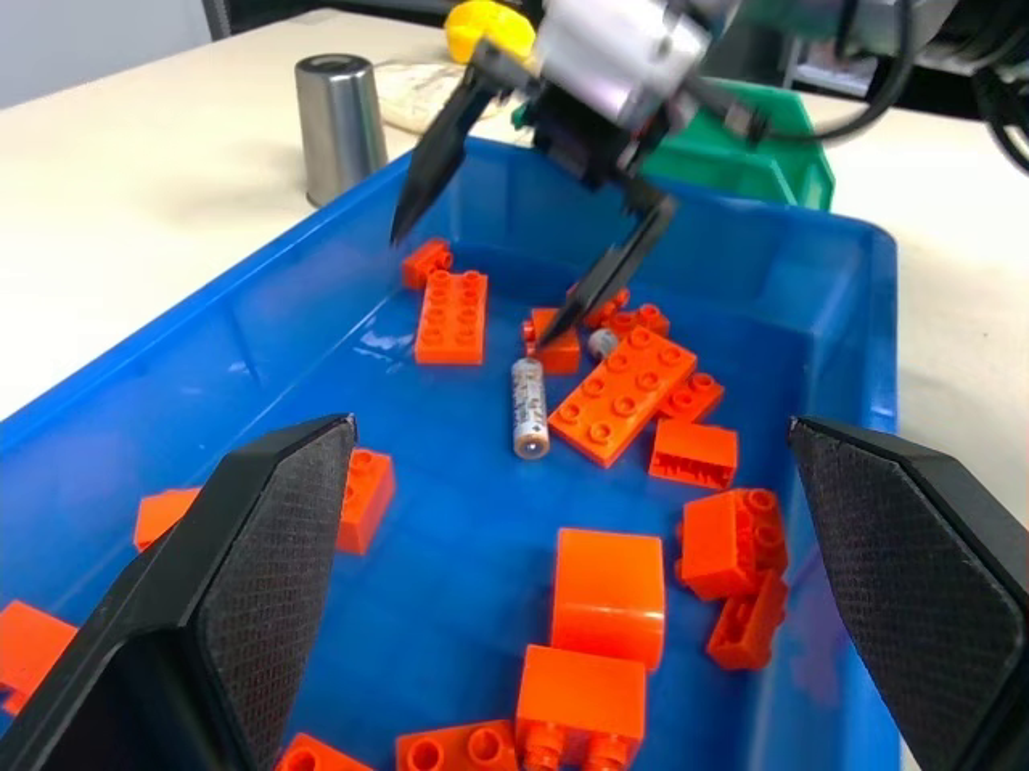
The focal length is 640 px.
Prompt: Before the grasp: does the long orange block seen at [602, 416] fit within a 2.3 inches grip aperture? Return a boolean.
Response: true

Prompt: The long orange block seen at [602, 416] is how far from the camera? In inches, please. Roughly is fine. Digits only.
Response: 10

